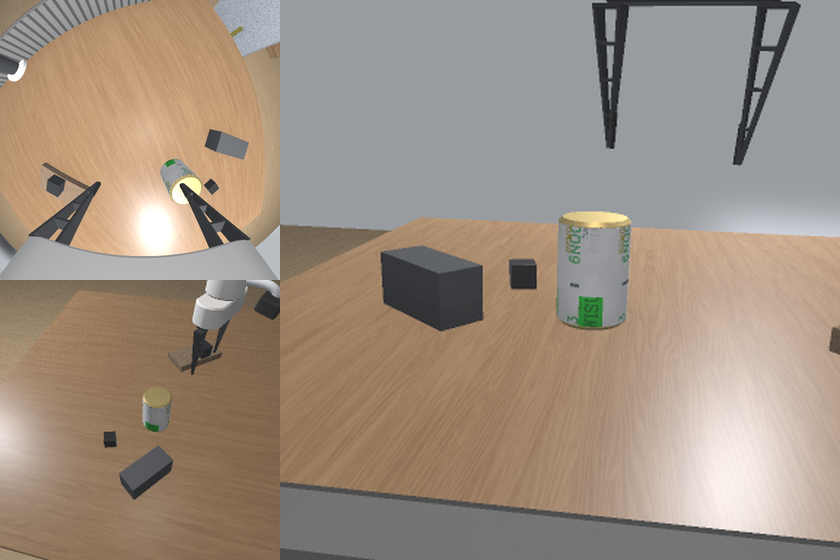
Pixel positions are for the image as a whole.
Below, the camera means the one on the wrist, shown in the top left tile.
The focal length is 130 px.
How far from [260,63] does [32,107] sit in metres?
2.380

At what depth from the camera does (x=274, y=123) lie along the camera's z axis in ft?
4.222

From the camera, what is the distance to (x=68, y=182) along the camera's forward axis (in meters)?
0.326

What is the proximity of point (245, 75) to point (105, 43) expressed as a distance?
0.450 meters

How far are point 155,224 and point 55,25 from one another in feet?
2.248

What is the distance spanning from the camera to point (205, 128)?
34.2cm

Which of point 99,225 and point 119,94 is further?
point 99,225

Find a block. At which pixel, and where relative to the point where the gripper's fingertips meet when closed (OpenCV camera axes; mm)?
(55, 185), offset (-217, 57, 118)

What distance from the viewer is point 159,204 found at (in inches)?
14.91

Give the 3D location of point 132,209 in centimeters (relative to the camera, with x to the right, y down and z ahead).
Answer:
(-2.5, 21.5, 37.7)

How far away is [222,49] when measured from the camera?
0.300m

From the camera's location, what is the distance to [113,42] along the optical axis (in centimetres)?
28.8

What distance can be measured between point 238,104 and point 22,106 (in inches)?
26.83

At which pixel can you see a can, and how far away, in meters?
(177, 176), 0.259 meters

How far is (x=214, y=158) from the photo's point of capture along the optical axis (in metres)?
0.360

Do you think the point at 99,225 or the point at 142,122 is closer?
the point at 142,122

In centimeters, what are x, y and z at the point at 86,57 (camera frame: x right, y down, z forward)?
(-14.3, -21.9, 29.2)

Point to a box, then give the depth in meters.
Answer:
[69, 186], 0.328 meters

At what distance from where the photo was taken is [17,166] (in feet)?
1.098

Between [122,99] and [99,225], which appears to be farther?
[99,225]
